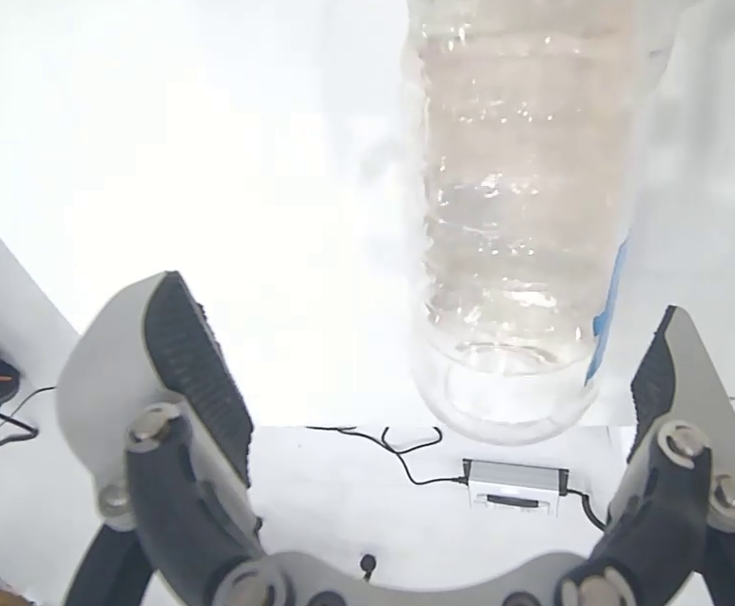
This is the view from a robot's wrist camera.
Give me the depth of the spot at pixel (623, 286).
17.0 centimeters.
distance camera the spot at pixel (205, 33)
16.3 centimeters.
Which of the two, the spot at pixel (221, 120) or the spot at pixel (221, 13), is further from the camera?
The spot at pixel (221, 120).
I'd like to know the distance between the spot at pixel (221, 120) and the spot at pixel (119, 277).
12.1 centimeters.
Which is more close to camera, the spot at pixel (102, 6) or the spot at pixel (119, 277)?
The spot at pixel (102, 6).
